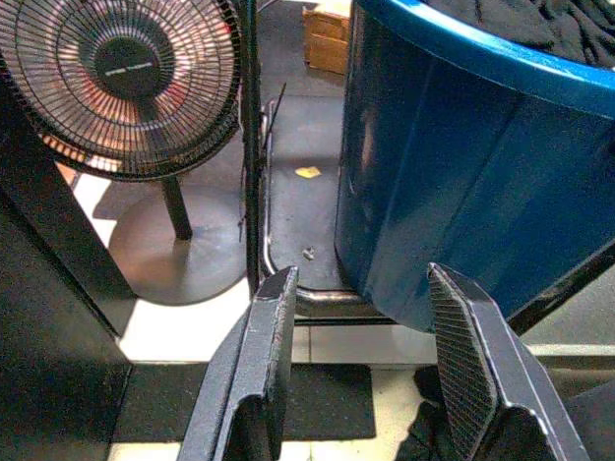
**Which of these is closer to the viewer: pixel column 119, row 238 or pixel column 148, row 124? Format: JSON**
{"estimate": "pixel column 148, row 124"}

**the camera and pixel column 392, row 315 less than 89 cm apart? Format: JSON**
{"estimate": true}

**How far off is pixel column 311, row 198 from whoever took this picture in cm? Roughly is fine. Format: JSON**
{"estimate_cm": 52}

